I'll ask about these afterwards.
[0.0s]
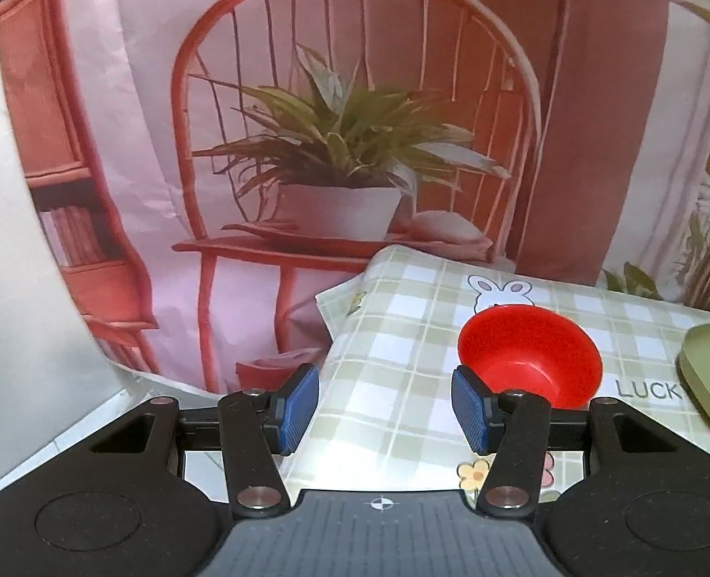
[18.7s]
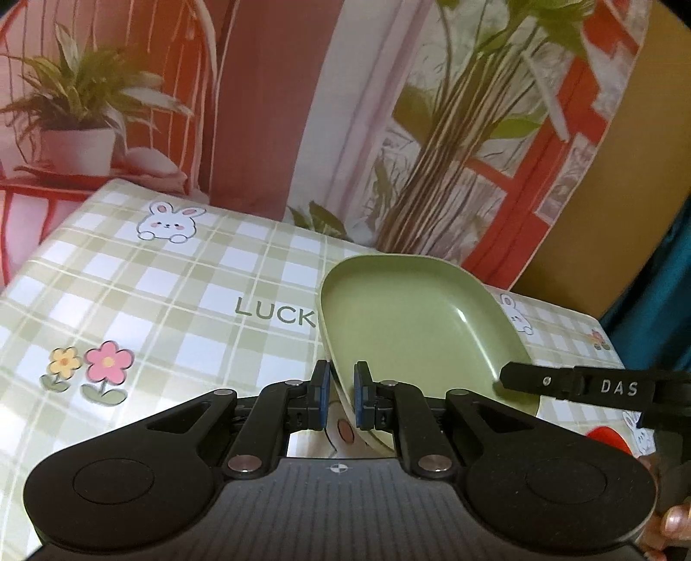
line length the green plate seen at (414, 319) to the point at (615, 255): 19.3 in.
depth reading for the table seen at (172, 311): 9.4 in.
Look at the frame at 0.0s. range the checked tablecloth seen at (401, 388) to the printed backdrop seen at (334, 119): 10.5 in.
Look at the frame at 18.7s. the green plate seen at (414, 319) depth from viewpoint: 8.5 in.
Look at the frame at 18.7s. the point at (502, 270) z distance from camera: 18.0 in.
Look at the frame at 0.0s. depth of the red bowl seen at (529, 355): 12.6 in.
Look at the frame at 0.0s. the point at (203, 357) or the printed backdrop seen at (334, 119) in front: The printed backdrop seen at (334, 119).
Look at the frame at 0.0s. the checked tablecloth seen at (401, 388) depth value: 12.3 in.
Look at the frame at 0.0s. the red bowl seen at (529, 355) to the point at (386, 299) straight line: 5.9 in.
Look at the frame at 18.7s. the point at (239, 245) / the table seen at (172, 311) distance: 4.5 in.
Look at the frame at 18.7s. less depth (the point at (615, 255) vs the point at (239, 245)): The point at (239, 245).
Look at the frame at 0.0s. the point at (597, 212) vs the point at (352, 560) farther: The point at (597, 212).
